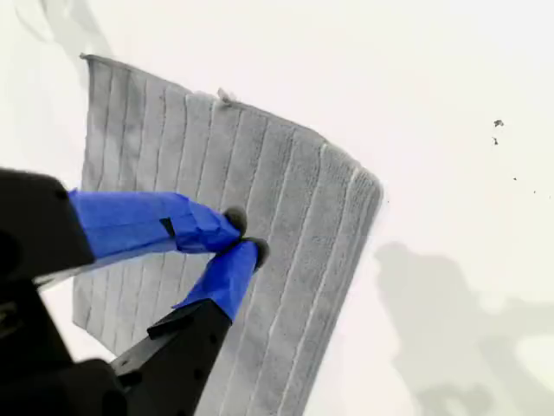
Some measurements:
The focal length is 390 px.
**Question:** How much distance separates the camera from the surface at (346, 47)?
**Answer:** About 0.229 m

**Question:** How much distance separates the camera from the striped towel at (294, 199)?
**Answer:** About 0.259 m

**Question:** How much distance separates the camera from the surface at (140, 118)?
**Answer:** About 0.323 m

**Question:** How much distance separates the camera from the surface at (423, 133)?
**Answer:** About 0.210 m

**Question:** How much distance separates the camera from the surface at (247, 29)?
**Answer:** About 0.270 m

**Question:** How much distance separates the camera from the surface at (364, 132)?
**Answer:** About 0.230 m

